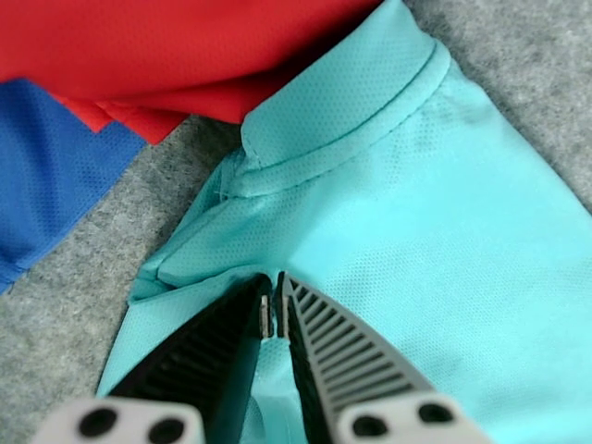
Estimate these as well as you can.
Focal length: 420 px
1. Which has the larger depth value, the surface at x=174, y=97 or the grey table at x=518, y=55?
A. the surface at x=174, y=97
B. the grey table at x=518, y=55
B. the grey table at x=518, y=55
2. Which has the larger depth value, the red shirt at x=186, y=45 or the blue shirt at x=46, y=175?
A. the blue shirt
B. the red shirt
A. the blue shirt
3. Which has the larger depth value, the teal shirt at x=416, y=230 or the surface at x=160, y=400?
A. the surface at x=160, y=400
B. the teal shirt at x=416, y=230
B. the teal shirt at x=416, y=230
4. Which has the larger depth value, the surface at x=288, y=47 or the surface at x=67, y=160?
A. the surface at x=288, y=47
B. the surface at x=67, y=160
B. the surface at x=67, y=160
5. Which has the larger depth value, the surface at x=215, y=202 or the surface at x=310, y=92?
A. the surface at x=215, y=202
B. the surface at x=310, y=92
A. the surface at x=215, y=202
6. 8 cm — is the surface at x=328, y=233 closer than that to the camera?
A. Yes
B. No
B. No
